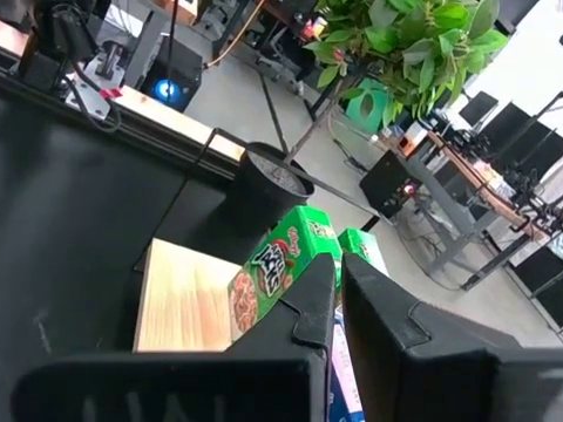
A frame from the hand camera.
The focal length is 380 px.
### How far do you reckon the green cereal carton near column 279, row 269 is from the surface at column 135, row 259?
Approximately 0.18 meters.

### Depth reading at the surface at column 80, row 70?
Approximately 0.51 meters.

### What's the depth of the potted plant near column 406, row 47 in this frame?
Approximately 0.39 meters.

